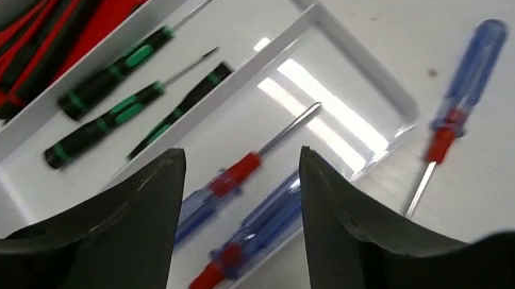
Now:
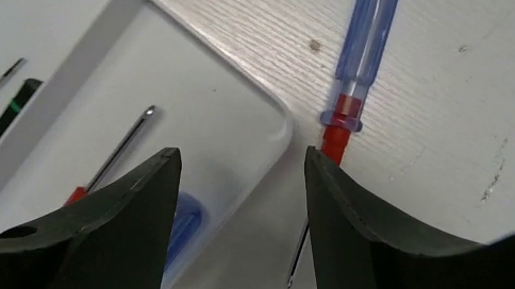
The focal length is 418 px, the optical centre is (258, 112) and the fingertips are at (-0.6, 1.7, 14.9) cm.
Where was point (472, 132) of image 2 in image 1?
out of view
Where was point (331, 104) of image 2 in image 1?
[442, 114]
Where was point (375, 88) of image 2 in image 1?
[478, 108]
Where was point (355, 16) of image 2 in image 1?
[467, 56]
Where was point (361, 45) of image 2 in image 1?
[470, 75]
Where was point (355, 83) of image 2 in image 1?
[464, 101]
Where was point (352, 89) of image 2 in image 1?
[461, 105]
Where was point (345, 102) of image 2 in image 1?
[454, 114]
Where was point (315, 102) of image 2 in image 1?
[428, 112]
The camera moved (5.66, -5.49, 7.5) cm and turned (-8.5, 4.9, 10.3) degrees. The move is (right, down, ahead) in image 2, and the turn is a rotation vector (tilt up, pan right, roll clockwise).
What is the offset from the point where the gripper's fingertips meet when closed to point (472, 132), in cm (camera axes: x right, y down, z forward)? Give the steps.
Match in image 1: out of view, so can't triangulate
Depth by eye ≈ 20.5 cm
Right of the camera = (x - centre x) · depth / focal length = (472 - 258) · 20.5 / 418 = 10.5 cm
Down from the camera = (y - centre y) · depth / focal length = (132 - 112) · 20.5 / 418 = 1.0 cm
From the fingertips = (right, down, depth) - fingertips = (10.5, 1.0, 20.5) - (-0.6, 1.7, 14.9) = (11.1, -0.7, 5.6) cm
Would the fingertips close on that exact spot? no
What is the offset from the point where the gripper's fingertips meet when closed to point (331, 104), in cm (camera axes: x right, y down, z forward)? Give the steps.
Match in image 1: (442, 114)
Lens distortion: small
With the camera's turn undone = (442, 114) rotated by (8.5, -4.9, -10.3) degrees = (395, 23)
Disparity in y = 23 - 104 = -81 px
Pixels from centre = 23 - 112 = -89 px
Depth = (focal length · move down - pixels from centre · move ahead) / disparity = (418 · (-5.49) - (-89) · 7.5) / (-81) = (-2294.82 - (-667.5)) / (-81) = -1627.32 / (-81) = 20.1 cm
Right of the camera = (x - centre x) · depth / focal length = (331 - 258) · 20.1 / 418 = 3.5 cm
Down from the camera = (y - centre y) · depth / focal length = (104 - 112) · 20.1 / 418 = -0.4 cm
From the fingertips = (right, down, depth) - fingertips = (3.5, -0.4, 20.1) - (-0.6, 1.7, 14.9) = (4.1, -2.1, 5.2) cm
Would the fingertips close on that exact spot? no
